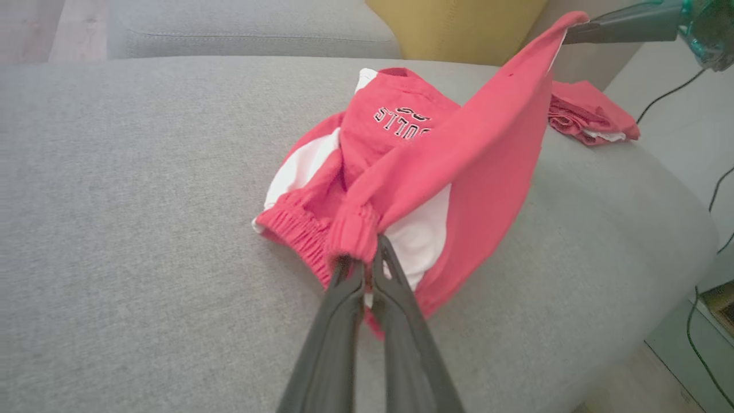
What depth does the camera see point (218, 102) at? About 10.7in from the camera.
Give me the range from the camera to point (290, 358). 6.4in from the camera.
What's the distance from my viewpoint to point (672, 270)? Its depth is about 12.5in.
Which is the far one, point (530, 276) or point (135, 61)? Point (135, 61) is the farther one.
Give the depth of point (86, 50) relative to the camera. 34.6in from the camera.
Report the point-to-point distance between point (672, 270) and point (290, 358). The distance is about 17.5in.
